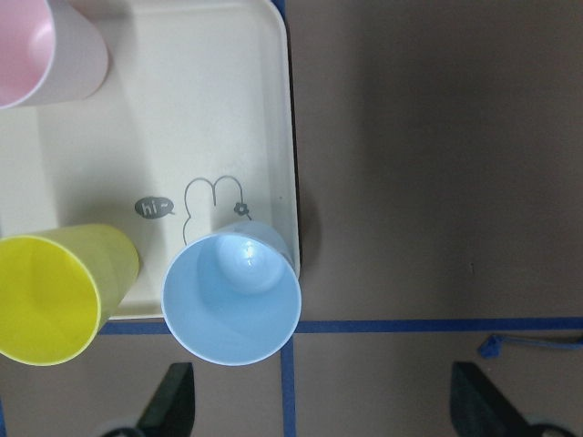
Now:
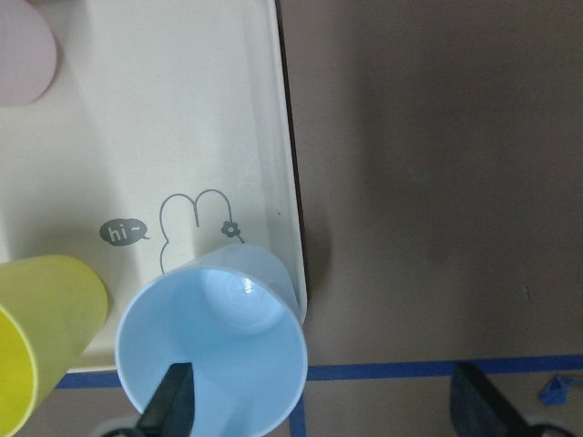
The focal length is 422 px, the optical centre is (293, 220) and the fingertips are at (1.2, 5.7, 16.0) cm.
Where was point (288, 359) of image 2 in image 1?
[284, 309]
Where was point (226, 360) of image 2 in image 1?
[235, 311]
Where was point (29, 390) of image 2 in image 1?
[92, 322]
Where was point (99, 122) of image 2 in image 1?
[139, 117]
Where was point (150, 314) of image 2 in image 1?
[182, 271]
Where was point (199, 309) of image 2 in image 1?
[214, 272]
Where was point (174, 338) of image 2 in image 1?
[198, 292]
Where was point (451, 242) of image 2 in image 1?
[419, 225]
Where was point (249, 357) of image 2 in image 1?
[252, 309]
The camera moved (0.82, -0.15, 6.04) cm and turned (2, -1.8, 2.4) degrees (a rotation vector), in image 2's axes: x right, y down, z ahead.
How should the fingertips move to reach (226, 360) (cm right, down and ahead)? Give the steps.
In image 1: (235, 311)
Lens distortion: small
With the camera's turn undone = (235, 311) rotated by (-2, 1.8, -2.4) degrees = (252, 328)
Parallax in y = 328 - 360 = -32 px
Pixels from centre = 328 - 220 = 108 px
Depth = (focal length · move down - pixels from centre · move ahead) / parallax = (422 · (-0.15) - 108 · 6.04) / (-32) = (-63.3 - 652.32) / (-32) = -715.62 / (-32) = 22.4 cm
Right of the camera = (x - centre x) · depth / focal length = (226 - 293) · 22.4 / 422 = -3.6 cm
Down from the camera = (y - centre y) · depth / focal length = (360 - 220) · 22.4 / 422 = 7.4 cm
Offset = (right, down, depth) - fingertips = (-3.6, 7.4, 22.4) - (1.2, 5.7, 16.0) = (-4.8, 1.7, 6.4) cm
Between the fingers? no
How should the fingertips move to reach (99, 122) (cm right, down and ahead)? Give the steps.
In image 1: (139, 117)
Lens distortion: small
With the camera's turn undone = (139, 117) rotated by (-2, 1.8, -2.4) degrees = (151, 140)
Parallax in x = 151 - 99 = 52 px
Pixels from centre = 151 - 293 = -142 px
Depth = (focal length · move right - pixels from centre · move ahead) / parallax = (422 · 0.82 - (-142) · 6.04) / 52 = (346.04 - (-857.68)) / 52 = 1203.72 / 52 = 23.1 cm
Right of the camera = (x - centre x) · depth / focal length = (99 - 293) · 23.1 / 422 = -10.6 cm
Down from the camera = (y - centre y) · depth / focal length = (122 - 220) · 23.1 / 422 = -5.4 cm
Offset = (right, down, depth) - fingertips = (-10.6, -5.4, 23.1) - (1.2, 5.7, 16.0) = (-11.8, -11.1, 7.1) cm
Between the fingers? no
